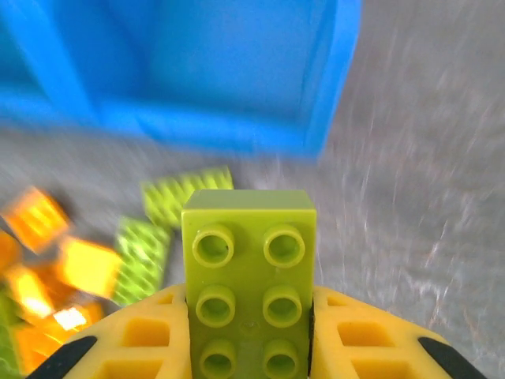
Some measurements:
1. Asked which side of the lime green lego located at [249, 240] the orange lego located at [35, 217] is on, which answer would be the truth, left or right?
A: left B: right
A
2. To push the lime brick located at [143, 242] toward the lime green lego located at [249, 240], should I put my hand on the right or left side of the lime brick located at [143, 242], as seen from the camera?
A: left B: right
A
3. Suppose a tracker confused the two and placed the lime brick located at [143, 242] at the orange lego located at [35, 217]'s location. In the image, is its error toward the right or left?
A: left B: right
A
